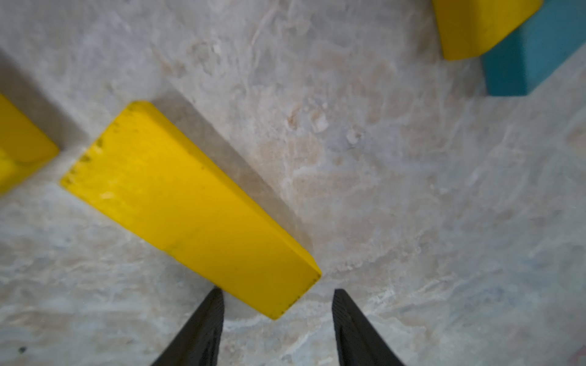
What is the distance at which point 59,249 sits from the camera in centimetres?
7.2

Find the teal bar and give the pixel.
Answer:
[539, 63]

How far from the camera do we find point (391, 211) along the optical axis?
109 millimetres

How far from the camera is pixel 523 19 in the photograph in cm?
7.5

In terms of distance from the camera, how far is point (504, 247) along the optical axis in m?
0.150

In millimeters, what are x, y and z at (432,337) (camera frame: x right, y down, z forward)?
(123, 117, 166)

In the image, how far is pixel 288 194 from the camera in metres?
0.089

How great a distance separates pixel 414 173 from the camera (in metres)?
0.104

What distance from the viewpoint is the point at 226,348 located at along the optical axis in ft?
0.357

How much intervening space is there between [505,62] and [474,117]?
0.92 inches

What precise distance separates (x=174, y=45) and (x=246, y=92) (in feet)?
0.080

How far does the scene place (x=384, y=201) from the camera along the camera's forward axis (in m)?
0.105

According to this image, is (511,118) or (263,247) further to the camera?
(511,118)

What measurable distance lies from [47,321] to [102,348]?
0.077 ft

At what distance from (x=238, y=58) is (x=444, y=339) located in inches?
9.64

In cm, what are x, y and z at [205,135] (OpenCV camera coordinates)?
(-2.7, -1.6, 7.3)

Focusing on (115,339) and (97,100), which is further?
(115,339)

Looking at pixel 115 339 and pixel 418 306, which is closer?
pixel 115 339
